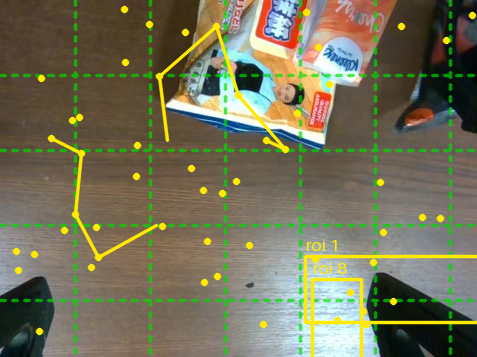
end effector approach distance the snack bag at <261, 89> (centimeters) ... 16.5
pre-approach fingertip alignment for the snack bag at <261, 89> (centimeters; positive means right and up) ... 3.5, 2.8
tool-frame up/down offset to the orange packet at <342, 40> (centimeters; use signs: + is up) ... 6.1
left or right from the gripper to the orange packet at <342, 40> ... right
